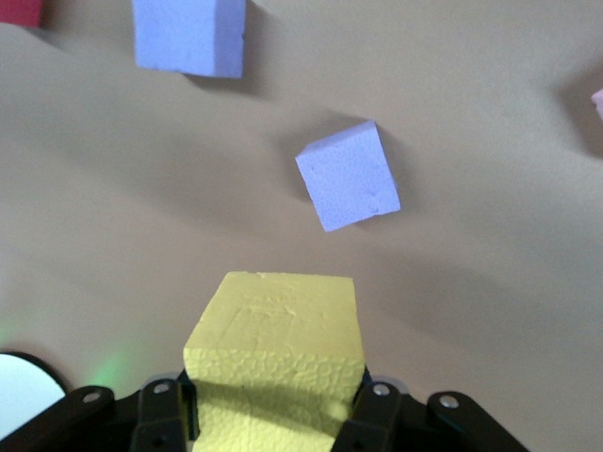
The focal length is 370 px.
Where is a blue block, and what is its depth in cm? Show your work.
Pixel: (344, 169)
Endpoints: (308, 191), (387, 164)
Size in the image = sqrt((387 - 308)**2 + (191 - 164)**2) = 83 px
Real size ~ 5.8 cm
Distance = focal length * real size / size in the image = 370 * 5.8 / 83 = 25.9 cm
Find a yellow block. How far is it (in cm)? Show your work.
Pixel: (275, 355)
Endpoints: (185, 362), (364, 362)
Size in the image = 364 - 185 = 179 px
Real size ~ 5.7 cm
Distance = focal length * real size / size in the image = 370 * 5.7 / 179 = 11.8 cm
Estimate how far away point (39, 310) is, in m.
0.449
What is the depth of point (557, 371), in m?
0.356
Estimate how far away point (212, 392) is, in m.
0.118
